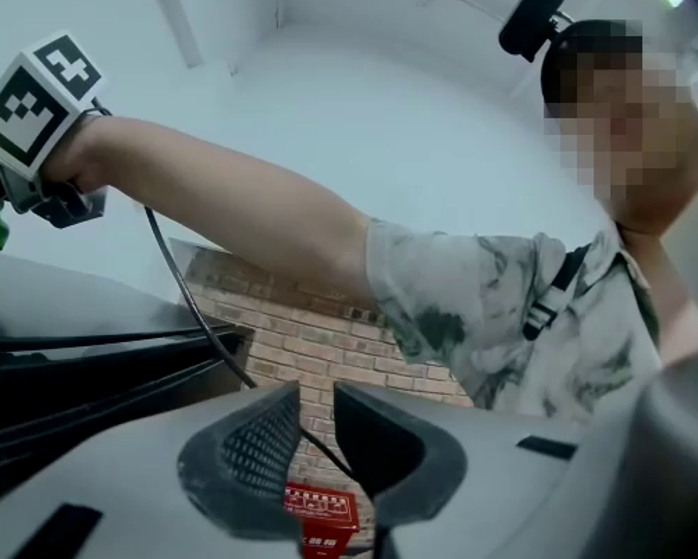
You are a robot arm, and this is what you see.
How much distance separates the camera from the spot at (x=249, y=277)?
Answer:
712 millimeters
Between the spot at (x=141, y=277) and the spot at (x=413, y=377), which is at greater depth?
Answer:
the spot at (x=413, y=377)
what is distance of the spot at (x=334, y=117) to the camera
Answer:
718 millimeters
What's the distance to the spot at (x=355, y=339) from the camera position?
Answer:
778 millimeters
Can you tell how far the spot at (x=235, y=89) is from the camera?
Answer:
647 millimeters
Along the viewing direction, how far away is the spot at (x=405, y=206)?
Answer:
728 millimeters
